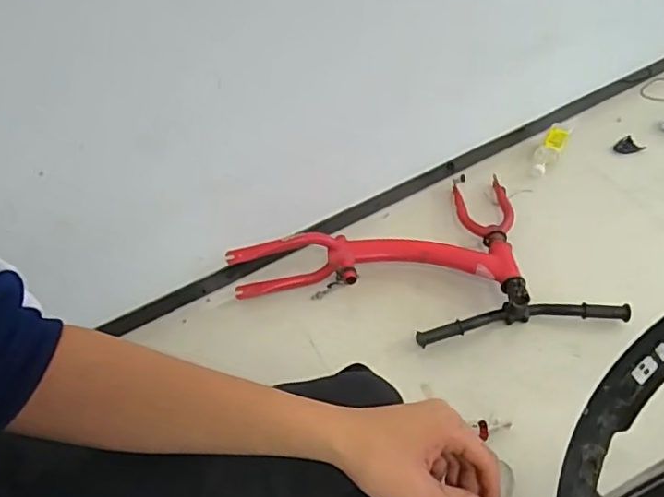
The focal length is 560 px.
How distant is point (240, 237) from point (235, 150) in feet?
0.578

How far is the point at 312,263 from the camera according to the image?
1231mm

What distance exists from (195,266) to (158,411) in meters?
0.762

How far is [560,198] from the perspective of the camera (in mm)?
1273

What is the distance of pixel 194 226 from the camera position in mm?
1096

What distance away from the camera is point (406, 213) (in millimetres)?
1293

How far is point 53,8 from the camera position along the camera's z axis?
35.81 inches

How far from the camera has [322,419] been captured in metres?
0.392

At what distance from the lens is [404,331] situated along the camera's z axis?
1.117m

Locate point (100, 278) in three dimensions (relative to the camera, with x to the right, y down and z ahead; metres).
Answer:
(-0.454, 0.059, 1.142)

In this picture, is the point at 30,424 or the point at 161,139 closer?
the point at 30,424

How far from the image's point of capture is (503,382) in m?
1.006

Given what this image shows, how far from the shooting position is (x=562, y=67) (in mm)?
1275

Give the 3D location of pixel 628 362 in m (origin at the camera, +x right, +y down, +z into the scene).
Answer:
(0.193, 0.075, 0.348)

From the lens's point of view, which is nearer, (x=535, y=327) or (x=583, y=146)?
(x=535, y=327)

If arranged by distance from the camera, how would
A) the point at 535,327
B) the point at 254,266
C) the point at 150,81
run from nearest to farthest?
the point at 150,81, the point at 535,327, the point at 254,266

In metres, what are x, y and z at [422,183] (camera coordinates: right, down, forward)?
(0.216, -0.153, 1.309)

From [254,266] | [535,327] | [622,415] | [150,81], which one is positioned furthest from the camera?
[254,266]

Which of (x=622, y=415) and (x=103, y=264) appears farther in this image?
(x=103, y=264)

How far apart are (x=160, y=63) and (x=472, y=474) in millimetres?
793

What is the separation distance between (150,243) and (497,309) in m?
0.689

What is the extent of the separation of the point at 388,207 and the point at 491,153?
300mm

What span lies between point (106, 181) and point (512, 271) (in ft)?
2.571
